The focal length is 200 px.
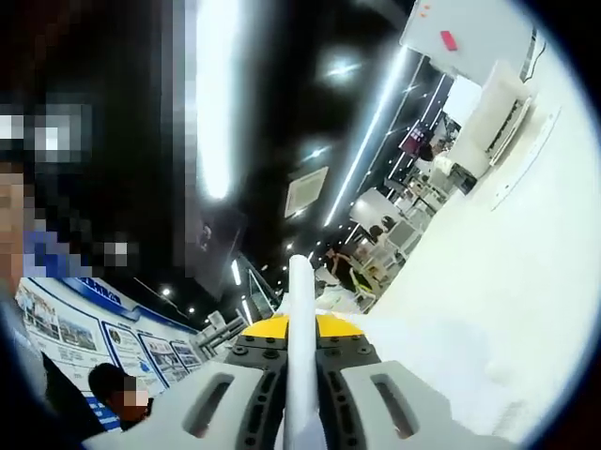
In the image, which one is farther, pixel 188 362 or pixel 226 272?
pixel 188 362

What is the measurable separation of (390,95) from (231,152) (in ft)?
11.431

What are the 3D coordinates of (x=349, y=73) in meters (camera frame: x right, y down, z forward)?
(0.733, -2.340, 2.258)

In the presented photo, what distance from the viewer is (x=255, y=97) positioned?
6.077 feet

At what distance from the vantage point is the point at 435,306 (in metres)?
0.233

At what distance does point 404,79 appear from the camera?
3008 millimetres

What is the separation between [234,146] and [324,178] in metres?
2.046

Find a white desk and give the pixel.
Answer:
(527, 291)

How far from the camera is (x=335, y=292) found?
79.90 inches

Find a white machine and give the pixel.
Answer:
[497, 117]

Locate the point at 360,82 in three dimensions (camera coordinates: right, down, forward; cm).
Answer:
(95.8, -236.6, 248.6)

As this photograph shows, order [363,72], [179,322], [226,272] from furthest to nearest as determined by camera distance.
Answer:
[179,322] → [363,72] → [226,272]

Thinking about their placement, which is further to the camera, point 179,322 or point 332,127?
point 179,322

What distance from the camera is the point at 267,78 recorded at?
1.735 metres

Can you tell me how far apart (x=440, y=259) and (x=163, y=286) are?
3843mm

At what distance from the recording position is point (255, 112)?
1991mm

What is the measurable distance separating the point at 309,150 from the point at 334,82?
1.188m

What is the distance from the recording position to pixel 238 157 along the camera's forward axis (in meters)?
2.292

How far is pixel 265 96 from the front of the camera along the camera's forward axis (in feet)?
6.239
